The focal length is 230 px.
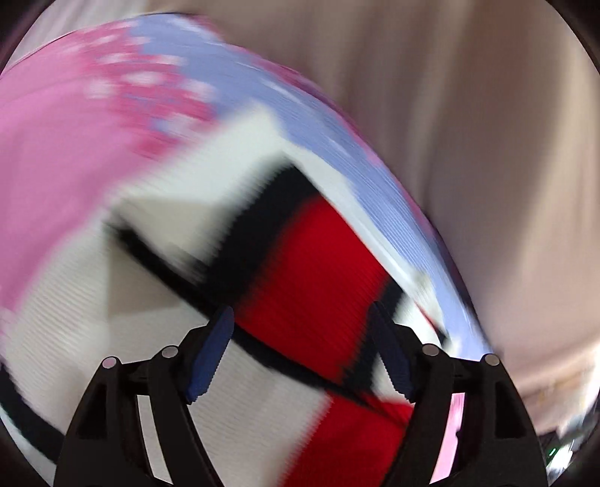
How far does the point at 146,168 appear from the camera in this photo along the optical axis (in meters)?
0.14

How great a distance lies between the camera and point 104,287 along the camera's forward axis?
0.10m

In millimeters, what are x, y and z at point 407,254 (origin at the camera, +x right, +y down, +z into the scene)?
(160, 15, 312)

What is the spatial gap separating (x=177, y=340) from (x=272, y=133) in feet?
0.74

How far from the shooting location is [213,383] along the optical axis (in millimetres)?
124

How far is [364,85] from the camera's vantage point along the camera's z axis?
0.35m

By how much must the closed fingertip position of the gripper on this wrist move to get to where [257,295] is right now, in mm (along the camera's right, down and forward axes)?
(-31, 3, 33)

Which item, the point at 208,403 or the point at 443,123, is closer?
the point at 208,403

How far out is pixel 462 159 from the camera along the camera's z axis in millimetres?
304

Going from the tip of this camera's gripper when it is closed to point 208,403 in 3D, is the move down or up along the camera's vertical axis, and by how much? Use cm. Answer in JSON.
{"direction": "down", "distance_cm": 7.0}

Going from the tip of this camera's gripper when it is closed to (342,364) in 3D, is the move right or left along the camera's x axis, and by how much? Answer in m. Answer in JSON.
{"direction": "right", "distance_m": 0.038}

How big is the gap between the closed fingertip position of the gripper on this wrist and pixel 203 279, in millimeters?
68

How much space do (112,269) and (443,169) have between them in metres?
0.48

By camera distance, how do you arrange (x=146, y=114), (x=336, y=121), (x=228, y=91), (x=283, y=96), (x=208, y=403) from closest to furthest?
(x=208, y=403) < (x=146, y=114) < (x=228, y=91) < (x=283, y=96) < (x=336, y=121)

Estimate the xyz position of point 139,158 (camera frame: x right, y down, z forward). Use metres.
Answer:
(-0.130, -0.070, 0.144)

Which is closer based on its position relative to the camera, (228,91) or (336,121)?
(228,91)

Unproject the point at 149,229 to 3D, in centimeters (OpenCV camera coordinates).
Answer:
(-10.4, -1.0, 13.5)

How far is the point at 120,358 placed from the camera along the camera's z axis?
0.10 meters

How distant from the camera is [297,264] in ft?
0.63

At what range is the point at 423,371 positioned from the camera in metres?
0.06

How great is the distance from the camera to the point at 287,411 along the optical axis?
5.62 inches

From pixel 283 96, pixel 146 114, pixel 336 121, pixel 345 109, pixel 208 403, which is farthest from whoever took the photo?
pixel 345 109

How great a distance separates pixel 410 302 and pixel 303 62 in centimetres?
48.1

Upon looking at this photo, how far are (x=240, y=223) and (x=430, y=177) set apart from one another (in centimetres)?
38.7

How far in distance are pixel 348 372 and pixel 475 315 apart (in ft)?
1.50

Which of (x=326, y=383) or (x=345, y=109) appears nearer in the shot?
(x=326, y=383)
